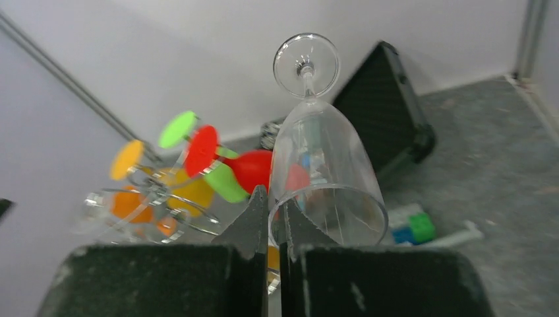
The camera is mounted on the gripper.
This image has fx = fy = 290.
the depth at point (290,243)?
3.0 inches
the depth at point (539,112)?
23.1 inches
the depth at point (528,34)?
24.1 inches
